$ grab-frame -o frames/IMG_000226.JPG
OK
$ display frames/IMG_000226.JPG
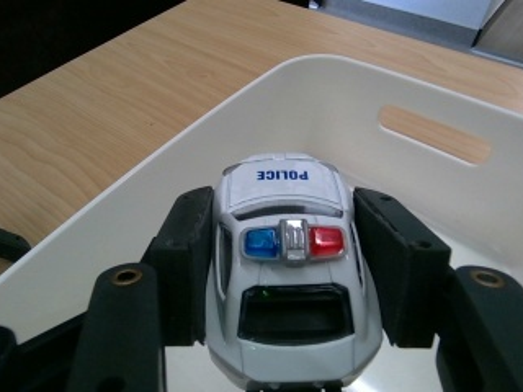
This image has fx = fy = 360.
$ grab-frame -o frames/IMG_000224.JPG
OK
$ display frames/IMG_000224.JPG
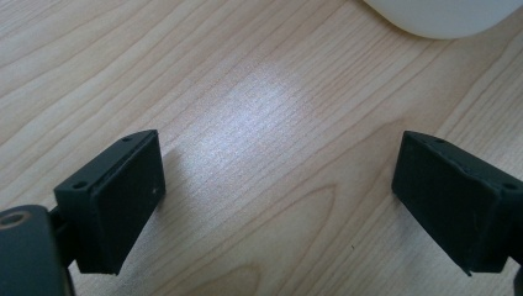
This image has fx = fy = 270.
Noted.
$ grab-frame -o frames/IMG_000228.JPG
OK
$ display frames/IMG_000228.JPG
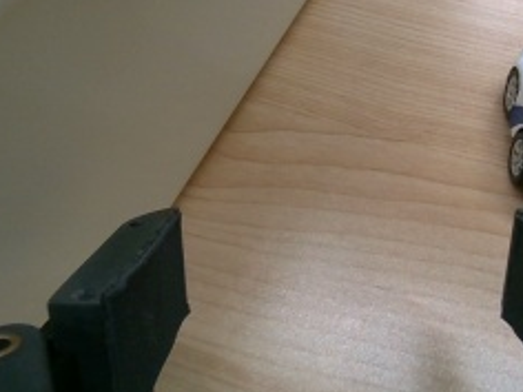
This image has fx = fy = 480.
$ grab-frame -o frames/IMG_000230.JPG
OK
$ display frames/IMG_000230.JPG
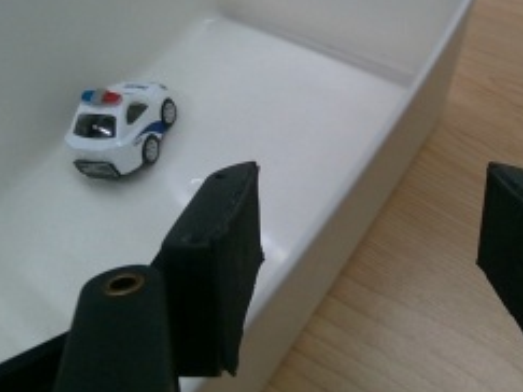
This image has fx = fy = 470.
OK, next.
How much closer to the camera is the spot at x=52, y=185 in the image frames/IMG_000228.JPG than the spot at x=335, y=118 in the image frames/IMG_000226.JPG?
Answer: 16.7 cm
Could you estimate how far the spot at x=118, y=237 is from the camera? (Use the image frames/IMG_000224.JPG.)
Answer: approx. 6.5 cm
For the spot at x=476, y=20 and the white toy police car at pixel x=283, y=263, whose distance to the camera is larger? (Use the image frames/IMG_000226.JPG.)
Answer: the spot at x=476, y=20
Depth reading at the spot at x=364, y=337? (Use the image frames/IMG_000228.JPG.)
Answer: approx. 12.5 cm
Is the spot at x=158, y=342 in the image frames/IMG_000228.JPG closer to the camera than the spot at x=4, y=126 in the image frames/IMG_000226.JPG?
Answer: yes
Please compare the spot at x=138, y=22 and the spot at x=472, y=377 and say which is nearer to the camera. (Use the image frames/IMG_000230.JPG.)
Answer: the spot at x=472, y=377
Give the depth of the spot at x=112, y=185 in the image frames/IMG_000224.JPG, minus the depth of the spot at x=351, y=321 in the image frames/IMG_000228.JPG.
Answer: -6.6 cm
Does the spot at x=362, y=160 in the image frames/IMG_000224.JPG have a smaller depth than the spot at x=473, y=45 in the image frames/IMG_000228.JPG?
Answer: yes
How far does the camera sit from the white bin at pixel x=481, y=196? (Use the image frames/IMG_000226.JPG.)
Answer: approx. 22.8 cm
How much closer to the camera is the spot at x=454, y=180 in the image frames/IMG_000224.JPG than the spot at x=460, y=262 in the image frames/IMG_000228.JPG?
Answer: 6.6 cm
